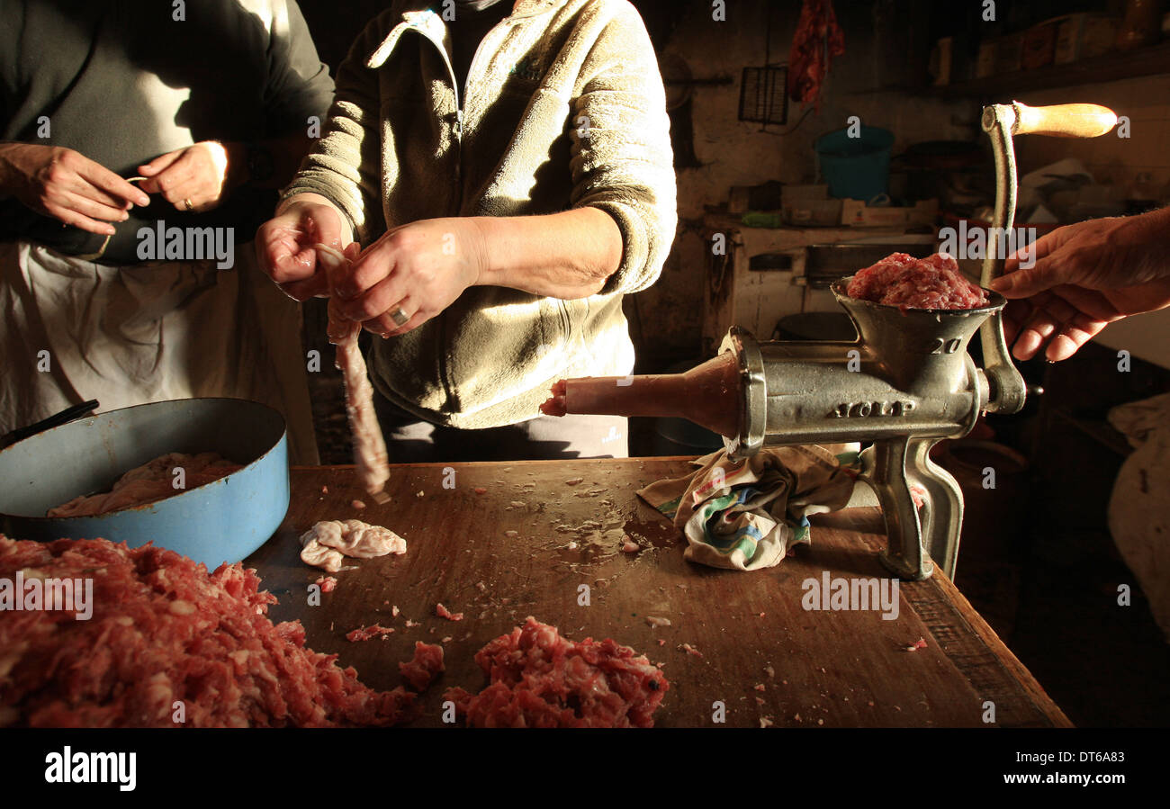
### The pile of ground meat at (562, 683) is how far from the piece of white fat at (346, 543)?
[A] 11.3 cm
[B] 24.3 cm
B

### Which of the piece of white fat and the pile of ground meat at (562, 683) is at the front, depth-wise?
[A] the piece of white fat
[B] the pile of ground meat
B

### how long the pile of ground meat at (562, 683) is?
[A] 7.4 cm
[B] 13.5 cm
B

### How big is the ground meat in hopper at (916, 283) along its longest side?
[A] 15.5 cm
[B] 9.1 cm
B

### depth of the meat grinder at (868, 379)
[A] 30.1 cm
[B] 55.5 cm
B

